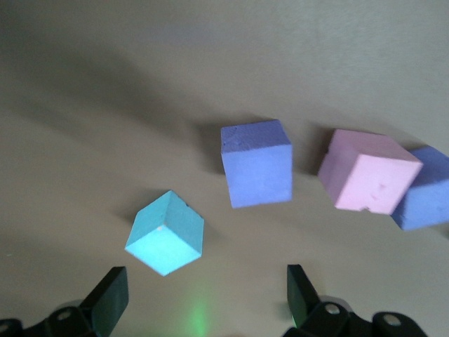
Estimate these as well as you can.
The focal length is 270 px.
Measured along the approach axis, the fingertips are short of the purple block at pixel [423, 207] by 11 centimeters.
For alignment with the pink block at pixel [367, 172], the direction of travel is right.
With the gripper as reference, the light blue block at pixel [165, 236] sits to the left.
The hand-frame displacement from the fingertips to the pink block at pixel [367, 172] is 14 centimeters to the right, 5 centimeters up and 9 centimeters forward.
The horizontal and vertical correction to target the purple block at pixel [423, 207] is 21 centimeters to the right and 1 centimeter up.
